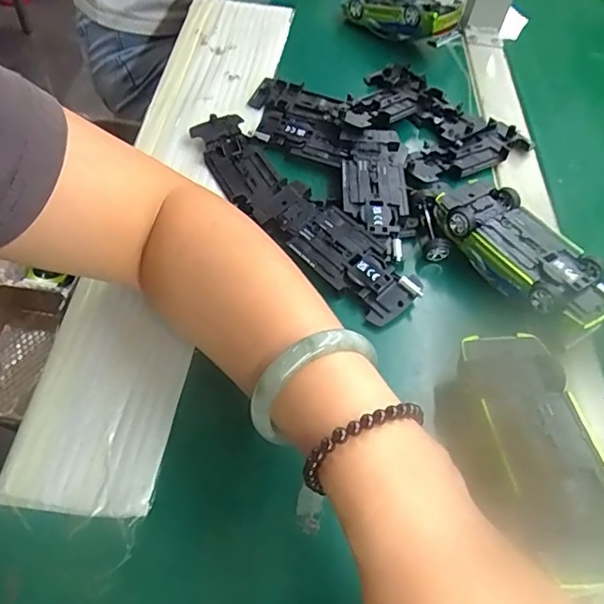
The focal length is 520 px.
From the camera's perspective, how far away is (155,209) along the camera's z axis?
283 millimetres

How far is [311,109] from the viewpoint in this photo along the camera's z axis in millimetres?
467

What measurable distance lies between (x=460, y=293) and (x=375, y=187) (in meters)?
0.10

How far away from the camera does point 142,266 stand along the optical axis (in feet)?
0.97

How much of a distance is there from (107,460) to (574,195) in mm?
847

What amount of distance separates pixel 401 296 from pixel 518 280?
0.07m

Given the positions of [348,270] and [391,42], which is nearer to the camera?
[348,270]

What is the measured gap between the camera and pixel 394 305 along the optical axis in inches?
13.51

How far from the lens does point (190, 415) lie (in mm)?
298

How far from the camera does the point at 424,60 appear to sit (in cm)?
53.8

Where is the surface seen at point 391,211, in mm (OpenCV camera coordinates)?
(66, -66, 382)

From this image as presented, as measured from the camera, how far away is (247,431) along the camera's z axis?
29.6cm

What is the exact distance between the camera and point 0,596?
0.24 m

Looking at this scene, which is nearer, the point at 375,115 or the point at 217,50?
the point at 375,115

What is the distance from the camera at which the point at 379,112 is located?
1.414 ft

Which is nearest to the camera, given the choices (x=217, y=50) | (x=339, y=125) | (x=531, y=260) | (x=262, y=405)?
(x=262, y=405)

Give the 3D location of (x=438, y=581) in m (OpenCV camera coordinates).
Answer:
(0.044, 0.090, 0.170)

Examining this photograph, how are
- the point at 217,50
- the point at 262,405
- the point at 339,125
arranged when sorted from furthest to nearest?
the point at 217,50
the point at 339,125
the point at 262,405

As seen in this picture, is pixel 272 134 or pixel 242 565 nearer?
pixel 242 565

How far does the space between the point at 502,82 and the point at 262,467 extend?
0.48 meters

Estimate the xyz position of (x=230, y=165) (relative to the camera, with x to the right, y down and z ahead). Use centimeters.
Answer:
(-5.7, -10.8, 41.3)

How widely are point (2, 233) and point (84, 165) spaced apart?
4.9cm

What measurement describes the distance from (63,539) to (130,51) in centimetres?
75.3
